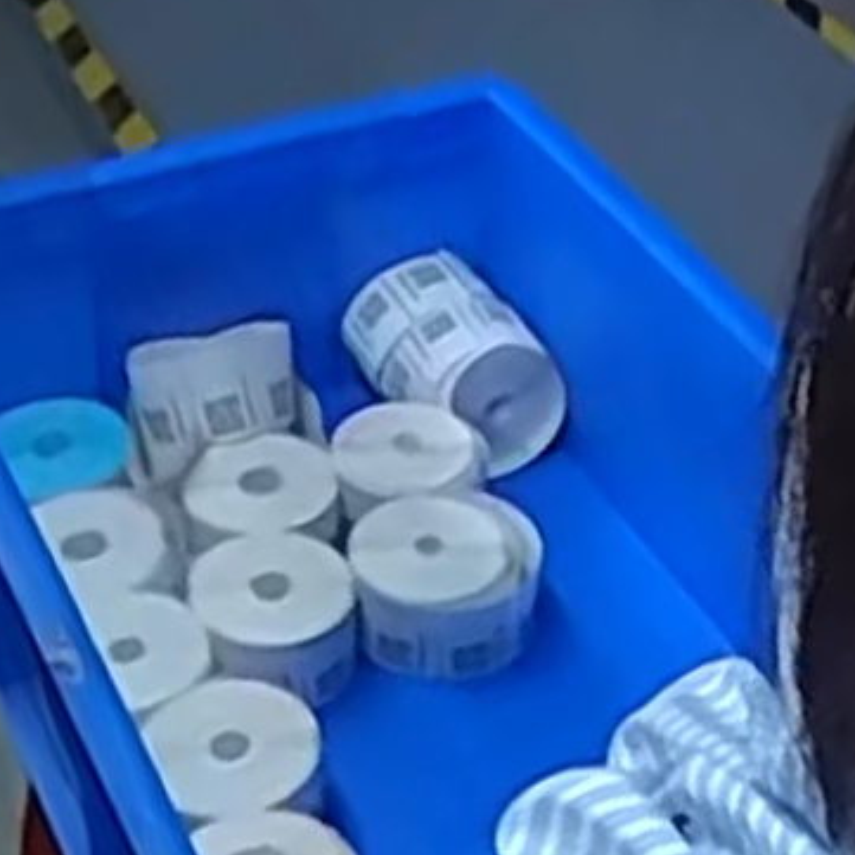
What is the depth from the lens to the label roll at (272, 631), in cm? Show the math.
Edge pixels: (306, 535), (308, 703)
Actual size across the view ~ 6.7 cm
Size in the image = sqrt((308 - 306)**2 + (703 - 535)**2) = 168 px
Focal length ~ 1890 px
Depth = focal length * actual size / size in the image = 1890 * 6.7 / 168 = 75.4 cm
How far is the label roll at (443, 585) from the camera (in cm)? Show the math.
Edge pixels: (347, 561), (542, 561)
Actual size across the view ~ 8.0 cm
Size in the image = 542 - 347 = 195 px
Depth = focal length * actual size / size in the image = 1890 * 8.0 / 195 = 77.5 cm
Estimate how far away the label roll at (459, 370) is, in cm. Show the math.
Edge pixels: (370, 279), (544, 452)
Actual size across the view ~ 11.3 cm
Size in the image = sqrt((544 - 370)**2 + (452 - 279)**2) = 245 px
Depth = focal length * actual size / size in the image = 1890 * 11.3 / 245 = 87.2 cm
